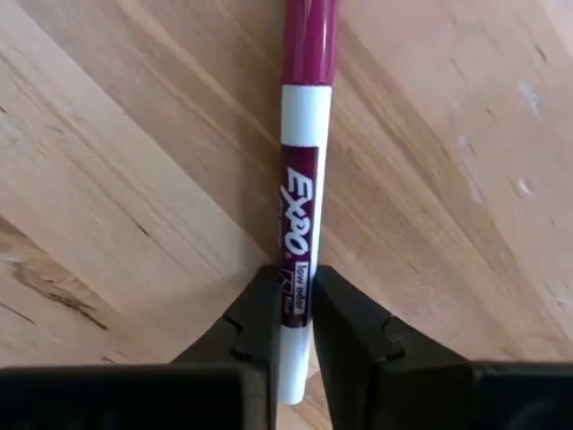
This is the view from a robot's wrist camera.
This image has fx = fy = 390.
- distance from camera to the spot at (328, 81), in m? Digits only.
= 0.080
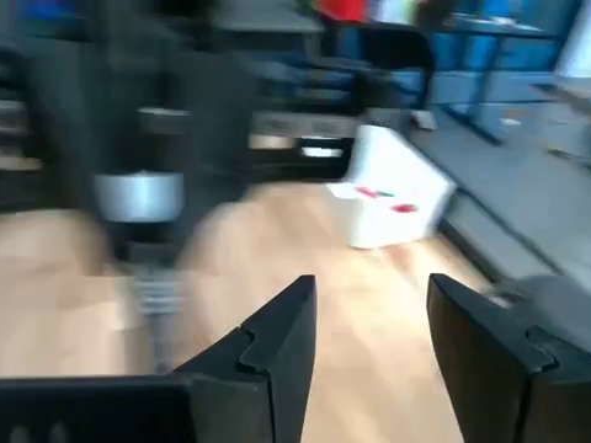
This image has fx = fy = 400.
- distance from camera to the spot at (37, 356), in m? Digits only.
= 0.367
